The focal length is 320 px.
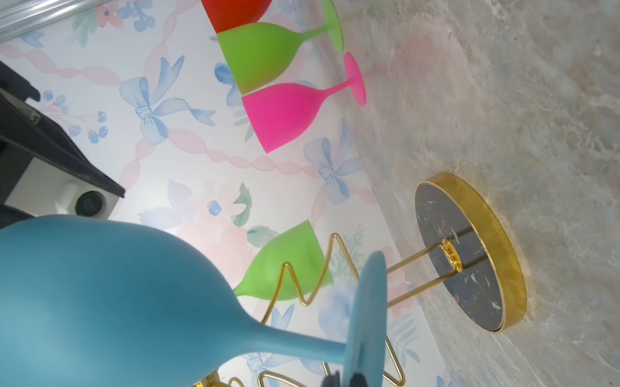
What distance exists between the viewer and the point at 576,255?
17.7 centimetres

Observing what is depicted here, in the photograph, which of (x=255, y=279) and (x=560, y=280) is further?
(x=255, y=279)

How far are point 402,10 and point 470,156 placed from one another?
13.2 centimetres

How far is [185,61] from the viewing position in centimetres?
74.7

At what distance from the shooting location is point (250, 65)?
468mm

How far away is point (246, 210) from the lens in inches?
28.37

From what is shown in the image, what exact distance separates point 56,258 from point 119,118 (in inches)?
27.45

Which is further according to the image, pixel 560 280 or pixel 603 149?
pixel 560 280

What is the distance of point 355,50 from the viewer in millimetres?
444

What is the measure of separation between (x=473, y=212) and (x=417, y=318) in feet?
1.630

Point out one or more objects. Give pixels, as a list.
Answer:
- green wine glass (293, 260)

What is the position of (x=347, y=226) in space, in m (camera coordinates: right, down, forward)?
(0.087, 0.070, 0.705)

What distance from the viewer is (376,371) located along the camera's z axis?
0.406 feet

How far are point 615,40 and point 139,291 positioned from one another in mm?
209

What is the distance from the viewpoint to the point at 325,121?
72.4 centimetres

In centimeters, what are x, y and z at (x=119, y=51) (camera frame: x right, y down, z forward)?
(-40.1, -28.2, 75.2)

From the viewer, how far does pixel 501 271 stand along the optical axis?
241 mm

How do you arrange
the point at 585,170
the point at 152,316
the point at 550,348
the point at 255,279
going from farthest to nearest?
the point at 255,279
the point at 550,348
the point at 585,170
the point at 152,316
